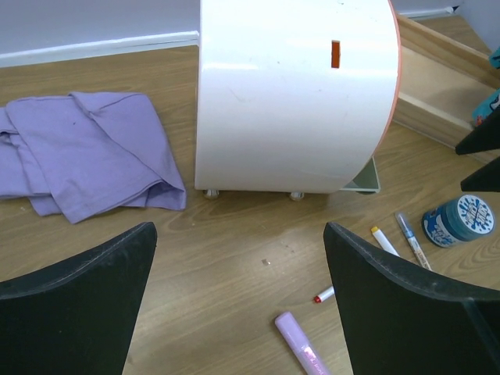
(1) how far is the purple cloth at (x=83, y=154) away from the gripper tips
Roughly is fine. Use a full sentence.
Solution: Measured at the fingertips, my distance to the purple cloth at (x=83, y=154) is 32 cm.
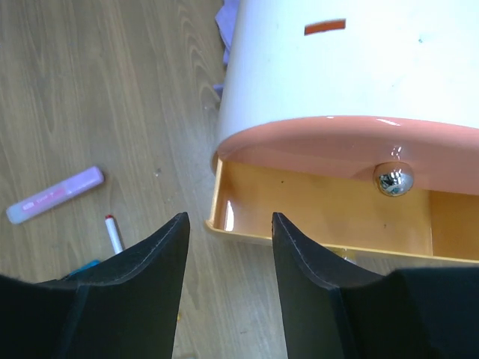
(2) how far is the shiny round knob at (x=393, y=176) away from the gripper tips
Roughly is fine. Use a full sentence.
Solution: Measured at the fingertips, my distance to the shiny round knob at (x=393, y=176) is 10 cm.
